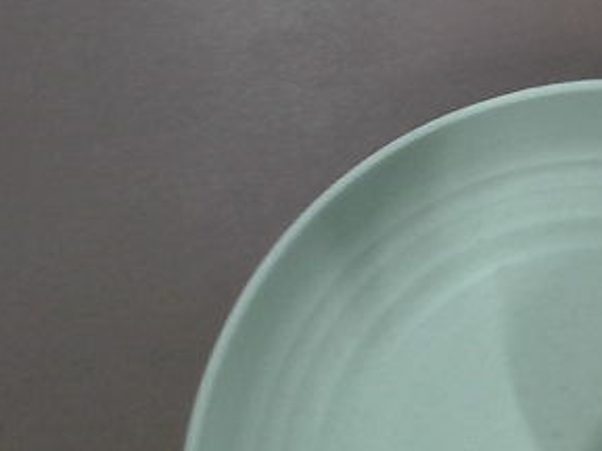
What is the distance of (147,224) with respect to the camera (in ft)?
0.865

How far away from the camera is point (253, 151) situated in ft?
0.883

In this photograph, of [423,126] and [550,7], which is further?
[550,7]

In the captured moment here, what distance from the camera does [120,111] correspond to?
0.882 ft

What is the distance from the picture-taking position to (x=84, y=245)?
0.857 ft

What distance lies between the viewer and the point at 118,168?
0.266m

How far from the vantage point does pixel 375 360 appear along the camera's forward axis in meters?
0.261

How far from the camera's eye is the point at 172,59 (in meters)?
0.272

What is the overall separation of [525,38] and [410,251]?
7.1cm

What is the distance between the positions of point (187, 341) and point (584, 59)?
0.450ft

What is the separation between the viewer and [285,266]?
25.0 centimetres

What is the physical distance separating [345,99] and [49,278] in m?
0.096

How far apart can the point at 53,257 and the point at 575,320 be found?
143 mm

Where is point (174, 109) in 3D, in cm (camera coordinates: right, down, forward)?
(-3.6, -3.3, 27.0)

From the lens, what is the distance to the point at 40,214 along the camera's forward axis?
0.262m

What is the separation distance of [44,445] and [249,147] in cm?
9.7

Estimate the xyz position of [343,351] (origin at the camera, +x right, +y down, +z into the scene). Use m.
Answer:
(0.011, 0.034, 0.259)

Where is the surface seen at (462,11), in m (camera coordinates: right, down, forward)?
(0.046, -0.062, 0.278)

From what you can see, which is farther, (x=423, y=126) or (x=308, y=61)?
(x=308, y=61)

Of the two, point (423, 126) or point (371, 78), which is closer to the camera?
point (423, 126)

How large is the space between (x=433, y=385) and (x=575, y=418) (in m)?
0.038
